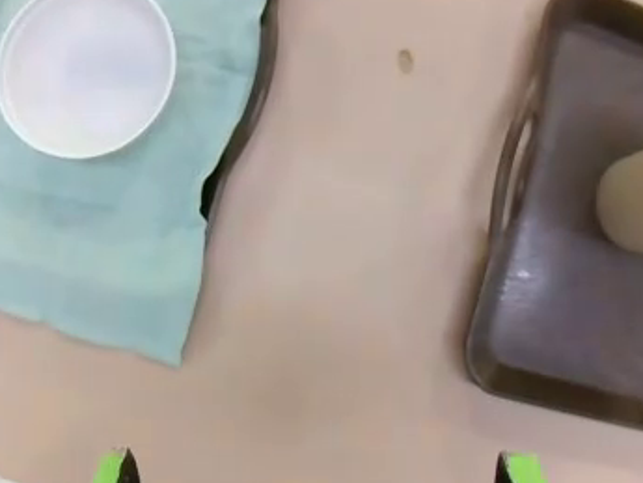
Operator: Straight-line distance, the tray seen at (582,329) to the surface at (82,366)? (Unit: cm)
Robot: 34.6 centimeters.
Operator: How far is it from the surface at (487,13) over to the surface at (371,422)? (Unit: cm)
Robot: 29.3 centimeters.
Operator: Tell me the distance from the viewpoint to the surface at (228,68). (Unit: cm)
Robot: 42.6 centimeters.
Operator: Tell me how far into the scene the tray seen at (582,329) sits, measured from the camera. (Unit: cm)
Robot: 44.9 centimeters.
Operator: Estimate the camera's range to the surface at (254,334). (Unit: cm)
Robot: 44.2 centimeters.
